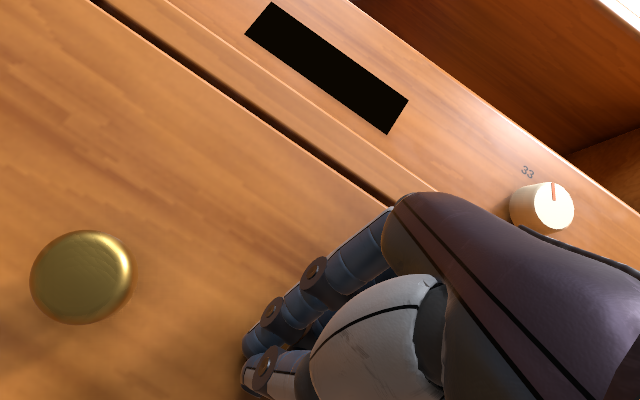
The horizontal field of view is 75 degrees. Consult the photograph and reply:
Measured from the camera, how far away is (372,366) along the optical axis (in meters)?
0.078

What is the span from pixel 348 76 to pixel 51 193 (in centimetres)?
16.4

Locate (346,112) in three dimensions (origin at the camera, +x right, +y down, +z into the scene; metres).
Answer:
(0.015, -0.051, 0.241)

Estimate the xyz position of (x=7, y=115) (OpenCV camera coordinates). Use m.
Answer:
(-0.114, -0.031, 0.152)

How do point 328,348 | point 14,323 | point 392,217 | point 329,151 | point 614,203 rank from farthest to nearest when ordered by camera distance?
point 614,203 → point 329,151 → point 14,323 → point 392,217 → point 328,348

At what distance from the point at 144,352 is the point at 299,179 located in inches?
3.37

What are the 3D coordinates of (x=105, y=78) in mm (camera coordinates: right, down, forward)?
(-84, -47, 162)

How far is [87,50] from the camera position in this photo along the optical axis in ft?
0.535

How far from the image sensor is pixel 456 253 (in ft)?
0.262

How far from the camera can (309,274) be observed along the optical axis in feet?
0.447

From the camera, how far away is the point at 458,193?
0.247 meters

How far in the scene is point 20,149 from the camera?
15.1cm

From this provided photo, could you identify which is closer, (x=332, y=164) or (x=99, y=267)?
(x=99, y=267)

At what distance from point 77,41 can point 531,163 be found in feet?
0.828

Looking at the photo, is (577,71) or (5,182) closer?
(5,182)

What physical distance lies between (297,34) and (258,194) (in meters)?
0.122

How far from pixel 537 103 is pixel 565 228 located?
18.5 cm

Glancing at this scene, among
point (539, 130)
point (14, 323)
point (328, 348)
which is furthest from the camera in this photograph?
point (539, 130)

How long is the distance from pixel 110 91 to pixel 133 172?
0.111 feet

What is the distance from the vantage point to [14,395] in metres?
0.136

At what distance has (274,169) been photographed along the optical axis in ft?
0.559

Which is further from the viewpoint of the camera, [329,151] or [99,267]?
[329,151]

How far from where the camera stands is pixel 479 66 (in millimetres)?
379
